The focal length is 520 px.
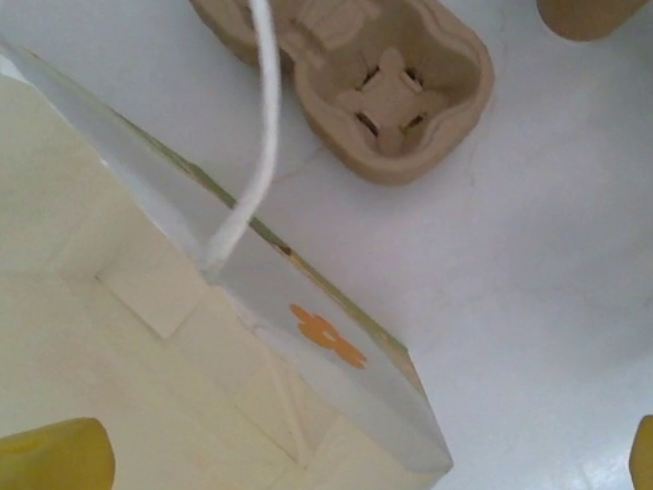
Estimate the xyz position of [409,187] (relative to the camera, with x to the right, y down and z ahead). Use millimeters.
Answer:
(61, -42, 379)

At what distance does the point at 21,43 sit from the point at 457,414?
434mm

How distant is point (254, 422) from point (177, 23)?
307 millimetres

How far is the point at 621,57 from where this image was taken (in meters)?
0.37

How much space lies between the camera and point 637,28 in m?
0.38

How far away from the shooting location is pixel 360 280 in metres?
0.38

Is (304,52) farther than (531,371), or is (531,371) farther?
(531,371)

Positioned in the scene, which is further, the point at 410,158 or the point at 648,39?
the point at 648,39

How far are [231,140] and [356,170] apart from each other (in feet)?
0.40

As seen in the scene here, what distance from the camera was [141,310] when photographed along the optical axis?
387 millimetres

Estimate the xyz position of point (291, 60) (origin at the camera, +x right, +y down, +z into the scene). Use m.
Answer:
(-0.021, -0.113, 0.324)

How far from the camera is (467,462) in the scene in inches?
13.91

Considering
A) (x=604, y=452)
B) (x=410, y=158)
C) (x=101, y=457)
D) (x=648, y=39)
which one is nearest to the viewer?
(x=101, y=457)

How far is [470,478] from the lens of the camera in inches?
13.86

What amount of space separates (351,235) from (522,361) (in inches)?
5.93

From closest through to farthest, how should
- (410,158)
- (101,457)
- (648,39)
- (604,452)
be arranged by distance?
(101,457), (410,158), (604,452), (648,39)

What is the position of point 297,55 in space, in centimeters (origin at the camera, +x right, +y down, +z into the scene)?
(-1.7, -11.5, 31.9)

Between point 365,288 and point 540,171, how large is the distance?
0.504ft

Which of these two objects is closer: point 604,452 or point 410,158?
point 410,158

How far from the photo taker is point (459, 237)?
0.37 meters

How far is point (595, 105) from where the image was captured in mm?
372

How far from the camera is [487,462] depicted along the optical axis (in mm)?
352

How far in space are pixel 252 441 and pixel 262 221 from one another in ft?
0.51
